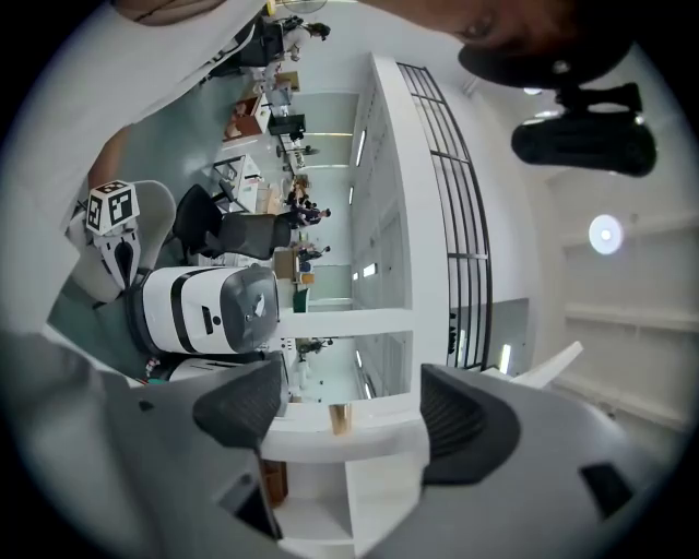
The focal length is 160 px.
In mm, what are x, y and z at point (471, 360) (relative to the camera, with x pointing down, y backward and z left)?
(1134, -1914, -1718)

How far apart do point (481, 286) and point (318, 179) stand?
6.838m

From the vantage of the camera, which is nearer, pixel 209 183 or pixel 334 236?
pixel 209 183

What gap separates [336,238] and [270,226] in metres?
5.190

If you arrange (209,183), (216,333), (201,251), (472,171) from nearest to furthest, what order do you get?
(216,333) < (201,251) < (209,183) < (472,171)

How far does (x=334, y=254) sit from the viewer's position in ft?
21.492

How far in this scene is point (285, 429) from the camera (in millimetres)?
1051

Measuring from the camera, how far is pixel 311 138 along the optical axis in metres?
4.782

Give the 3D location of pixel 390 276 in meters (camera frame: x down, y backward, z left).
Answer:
(-0.086, -3.028, -0.742)

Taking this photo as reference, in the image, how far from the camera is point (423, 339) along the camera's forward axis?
1652 mm

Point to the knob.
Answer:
[341, 417]

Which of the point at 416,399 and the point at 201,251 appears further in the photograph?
the point at 416,399

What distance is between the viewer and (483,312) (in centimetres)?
193.2

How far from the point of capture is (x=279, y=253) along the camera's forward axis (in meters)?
4.830

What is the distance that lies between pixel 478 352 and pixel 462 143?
3.373 metres

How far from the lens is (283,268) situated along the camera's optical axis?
16.180 ft

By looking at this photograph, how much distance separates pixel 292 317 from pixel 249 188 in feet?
5.578

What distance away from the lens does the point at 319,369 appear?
261.15 inches
